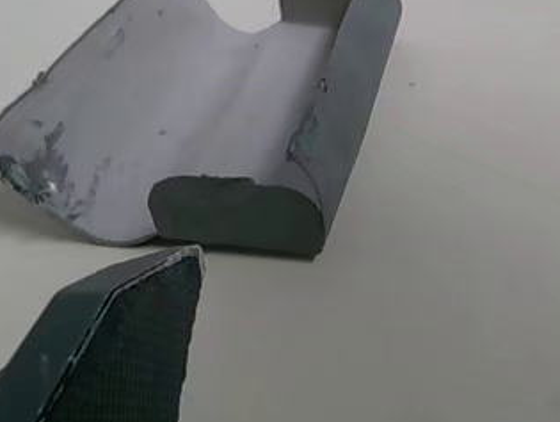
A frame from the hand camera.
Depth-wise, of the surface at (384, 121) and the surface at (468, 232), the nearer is the surface at (468, 232).
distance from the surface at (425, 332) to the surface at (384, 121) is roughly 11 centimeters
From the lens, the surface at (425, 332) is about 19 centimeters away.
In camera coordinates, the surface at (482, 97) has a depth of 28 centimeters.
